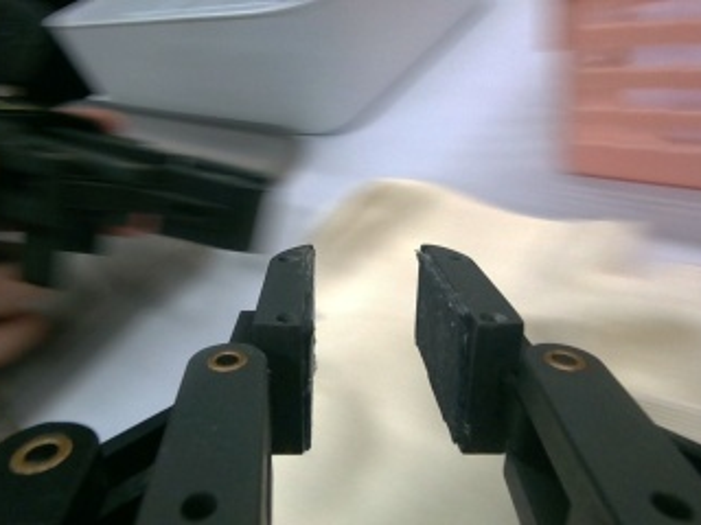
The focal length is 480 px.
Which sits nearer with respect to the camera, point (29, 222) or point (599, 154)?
point (29, 222)

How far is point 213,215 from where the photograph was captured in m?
0.163

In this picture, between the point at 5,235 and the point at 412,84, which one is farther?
the point at 412,84

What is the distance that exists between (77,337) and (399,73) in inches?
9.52

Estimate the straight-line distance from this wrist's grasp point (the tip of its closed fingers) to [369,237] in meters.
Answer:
0.102

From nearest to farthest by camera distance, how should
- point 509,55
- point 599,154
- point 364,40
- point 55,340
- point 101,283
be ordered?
point 599,154
point 55,340
point 101,283
point 364,40
point 509,55

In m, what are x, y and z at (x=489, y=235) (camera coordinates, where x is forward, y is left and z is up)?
(0.197, -0.056, 0.011)

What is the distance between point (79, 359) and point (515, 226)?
0.196m

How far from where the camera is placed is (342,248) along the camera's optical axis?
21.3 centimetres

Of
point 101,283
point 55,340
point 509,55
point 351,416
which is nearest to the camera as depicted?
point 351,416

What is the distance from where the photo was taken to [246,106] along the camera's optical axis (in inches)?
11.89

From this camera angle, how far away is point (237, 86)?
29.2cm

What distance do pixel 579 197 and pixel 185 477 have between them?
7.64 inches

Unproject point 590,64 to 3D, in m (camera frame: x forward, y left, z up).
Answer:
(0.171, -0.084, 0.070)

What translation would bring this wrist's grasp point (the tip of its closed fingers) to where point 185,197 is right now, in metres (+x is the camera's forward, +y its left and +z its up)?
(0.046, 0.060, 0.028)

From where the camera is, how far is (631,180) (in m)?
0.195

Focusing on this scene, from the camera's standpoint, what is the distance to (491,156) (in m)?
0.234

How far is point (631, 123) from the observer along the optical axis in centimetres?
17.8

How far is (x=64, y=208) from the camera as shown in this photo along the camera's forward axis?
141 mm

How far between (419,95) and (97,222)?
0.677ft

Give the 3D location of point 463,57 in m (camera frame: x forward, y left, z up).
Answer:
(0.321, -0.075, 0.137)

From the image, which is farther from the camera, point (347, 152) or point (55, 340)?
point (347, 152)

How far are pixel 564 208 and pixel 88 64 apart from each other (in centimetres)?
37.5

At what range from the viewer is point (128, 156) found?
0.183 meters

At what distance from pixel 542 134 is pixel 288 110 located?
0.143 metres

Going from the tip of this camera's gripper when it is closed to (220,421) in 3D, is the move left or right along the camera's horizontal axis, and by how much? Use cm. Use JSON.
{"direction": "left", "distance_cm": 1.9}

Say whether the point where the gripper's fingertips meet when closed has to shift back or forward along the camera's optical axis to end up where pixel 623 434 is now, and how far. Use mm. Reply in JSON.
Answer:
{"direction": "back", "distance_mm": 59}
